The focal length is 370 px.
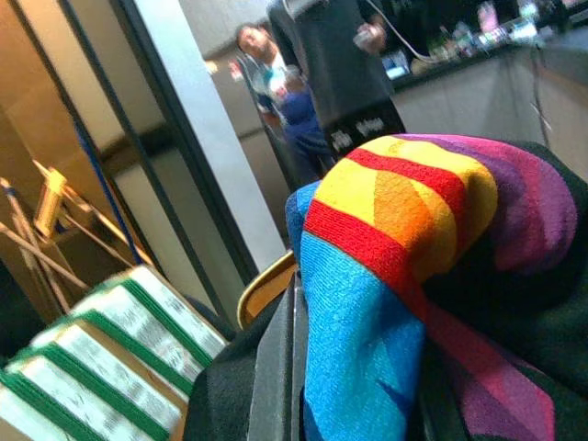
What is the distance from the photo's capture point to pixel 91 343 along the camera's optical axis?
38.2 centimetres

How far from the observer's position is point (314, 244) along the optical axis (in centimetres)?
6.7

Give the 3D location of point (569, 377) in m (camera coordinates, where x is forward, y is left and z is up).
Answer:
(0.083, -0.061, -0.036)

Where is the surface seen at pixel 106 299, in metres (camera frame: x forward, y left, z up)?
(0.418, 0.214, -0.095)

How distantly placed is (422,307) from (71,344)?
40.8 cm

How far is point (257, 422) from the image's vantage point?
60mm

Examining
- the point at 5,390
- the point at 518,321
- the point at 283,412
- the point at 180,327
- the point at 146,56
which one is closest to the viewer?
the point at 283,412

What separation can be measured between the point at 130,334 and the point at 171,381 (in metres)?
0.070

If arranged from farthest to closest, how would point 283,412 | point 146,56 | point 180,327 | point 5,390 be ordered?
point 146,56
point 180,327
point 5,390
point 283,412

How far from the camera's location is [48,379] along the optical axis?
0.339m

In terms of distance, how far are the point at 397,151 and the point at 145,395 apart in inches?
16.24

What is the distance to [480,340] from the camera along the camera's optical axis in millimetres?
80

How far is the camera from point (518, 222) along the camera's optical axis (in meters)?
0.088

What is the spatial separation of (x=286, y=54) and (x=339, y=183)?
4.052ft

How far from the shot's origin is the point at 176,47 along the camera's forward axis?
3.959ft

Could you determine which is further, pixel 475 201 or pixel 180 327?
pixel 180 327

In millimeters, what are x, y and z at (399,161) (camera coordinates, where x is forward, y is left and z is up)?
(70, -20, 10)

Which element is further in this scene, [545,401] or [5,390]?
[5,390]

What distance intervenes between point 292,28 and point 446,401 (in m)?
1.224

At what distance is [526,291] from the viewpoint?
0.086 m

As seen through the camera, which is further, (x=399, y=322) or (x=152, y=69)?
(x=152, y=69)

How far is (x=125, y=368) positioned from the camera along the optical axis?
38.9cm

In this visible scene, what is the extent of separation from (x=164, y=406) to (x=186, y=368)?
50 millimetres
